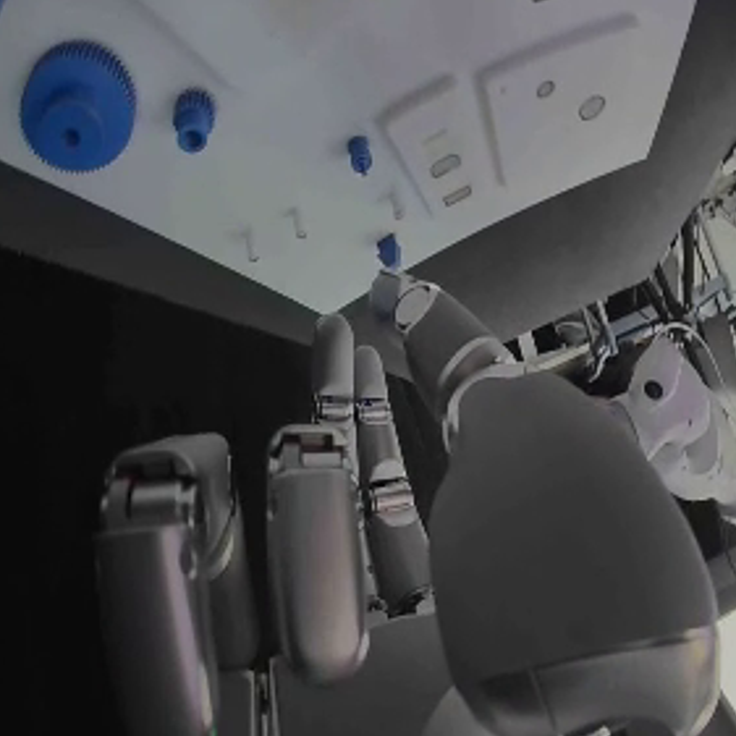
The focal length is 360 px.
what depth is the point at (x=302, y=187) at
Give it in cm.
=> 23.9cm
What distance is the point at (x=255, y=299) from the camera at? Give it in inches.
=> 13.6in
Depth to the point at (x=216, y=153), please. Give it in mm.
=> 192mm
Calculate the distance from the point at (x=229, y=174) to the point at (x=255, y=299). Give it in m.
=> 0.145m
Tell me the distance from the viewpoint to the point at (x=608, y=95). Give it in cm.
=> 19.1cm
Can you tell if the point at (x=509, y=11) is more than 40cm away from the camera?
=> no
